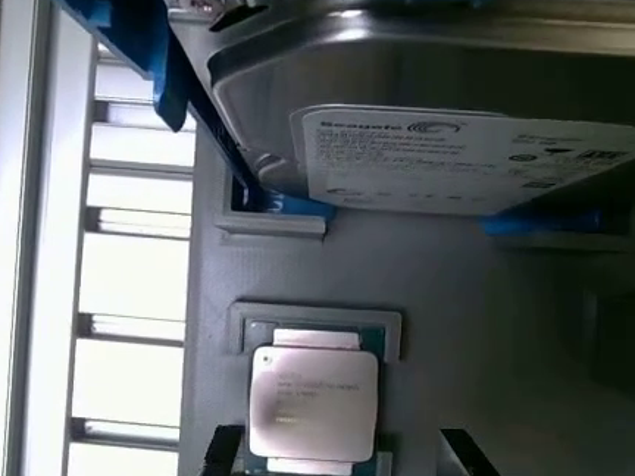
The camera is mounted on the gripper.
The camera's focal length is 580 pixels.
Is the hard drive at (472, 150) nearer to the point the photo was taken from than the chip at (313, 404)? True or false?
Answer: true
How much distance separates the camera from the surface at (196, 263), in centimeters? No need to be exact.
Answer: 20 cm
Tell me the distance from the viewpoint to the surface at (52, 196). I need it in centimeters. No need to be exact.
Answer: 21 cm
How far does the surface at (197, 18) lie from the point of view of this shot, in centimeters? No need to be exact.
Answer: 7 cm
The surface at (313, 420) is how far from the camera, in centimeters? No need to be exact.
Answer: 19 cm
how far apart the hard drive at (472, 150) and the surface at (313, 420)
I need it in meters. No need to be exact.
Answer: 0.12 m
